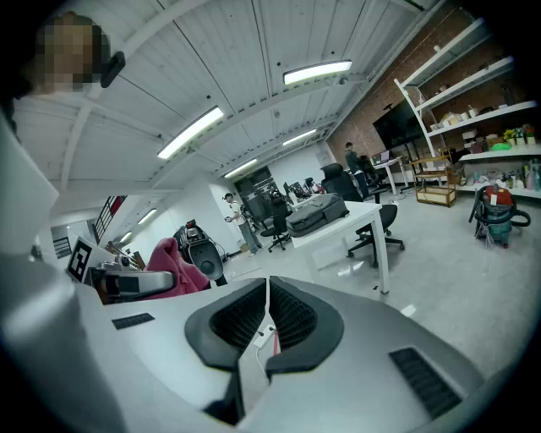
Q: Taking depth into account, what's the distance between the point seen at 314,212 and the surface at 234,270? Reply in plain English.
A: Somewhere around 264 centimetres.
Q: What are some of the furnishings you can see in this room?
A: Desks, office chairs, shelves, a dark screen
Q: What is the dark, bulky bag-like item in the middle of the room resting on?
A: A white table
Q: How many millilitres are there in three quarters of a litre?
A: 750 millilitres
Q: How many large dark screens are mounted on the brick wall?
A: One
